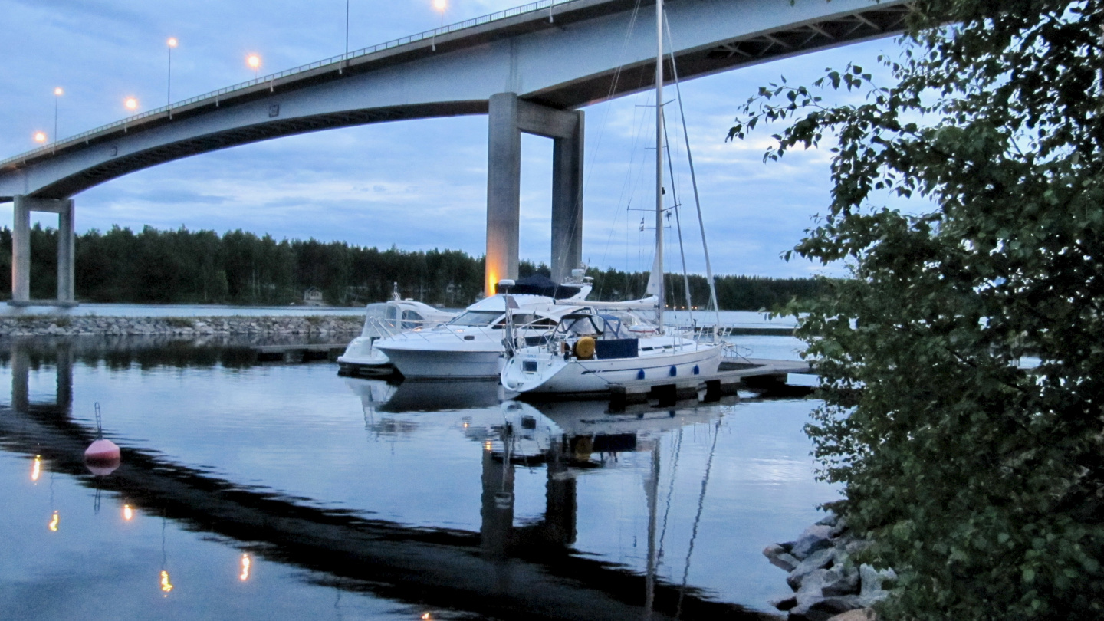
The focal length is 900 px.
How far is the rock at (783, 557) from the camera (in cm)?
888.3
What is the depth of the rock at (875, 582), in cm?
705.1
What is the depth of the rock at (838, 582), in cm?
737.9
